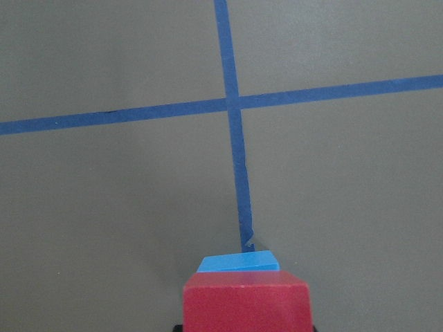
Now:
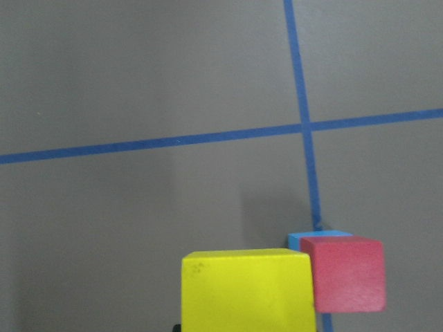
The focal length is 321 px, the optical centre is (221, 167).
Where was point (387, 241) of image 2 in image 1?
[346, 265]
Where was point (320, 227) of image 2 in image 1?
[252, 247]
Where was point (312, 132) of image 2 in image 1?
[241, 110]
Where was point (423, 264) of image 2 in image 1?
[398, 300]
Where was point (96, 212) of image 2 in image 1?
out of view
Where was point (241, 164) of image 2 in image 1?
[142, 155]
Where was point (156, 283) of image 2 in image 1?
[20, 321]
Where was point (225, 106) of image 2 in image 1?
[122, 74]
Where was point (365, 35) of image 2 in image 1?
out of view
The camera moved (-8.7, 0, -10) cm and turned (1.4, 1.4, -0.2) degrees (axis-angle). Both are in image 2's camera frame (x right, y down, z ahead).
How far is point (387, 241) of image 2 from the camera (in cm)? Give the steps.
Match in image 1: (346, 265)
Lens distortion: small
With the camera's turn undone = (346, 265) rotated by (-1.4, -1.4, 0.2) degrees = (338, 273)
Shift in x = 338 - 387 = -49 px
Pixels from centre = 338 - 221 = 117 px
Depth = (focal length * move right - pixels from centre * move ahead) / shift = (321 * (-8.7) - 117 * (-10)) / (-49) = (-2792.7 - (-1170)) / (-49) = -1622.7 / (-49) = 33.1 cm
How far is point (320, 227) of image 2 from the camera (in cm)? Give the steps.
Match in image 1: (252, 247)
Lens distortion: small
With the camera's turn undone = (252, 247) rotated by (-1.4, -1.4, 0.2) degrees = (244, 255)
Shift in x = 244 - 320 = -76 px
Pixels from centre = 244 - 221 = 23 px
Depth = (focal length * move right - pixels from centre * move ahead) / shift = (321 * (-8.7) - 23 * (-10)) / (-76) = (-2792.7 - (-230)) / (-76) = -2562.7 / (-76) = 33.7 cm
